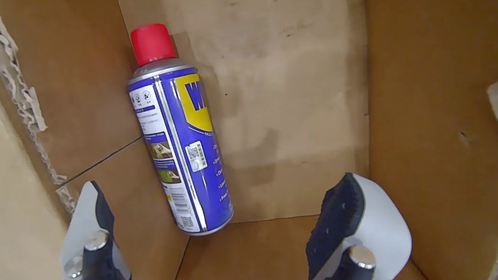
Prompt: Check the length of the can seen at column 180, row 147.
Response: 19.3 cm

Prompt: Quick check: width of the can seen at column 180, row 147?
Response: 6.3 cm

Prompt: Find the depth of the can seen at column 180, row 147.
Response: 19.4 cm

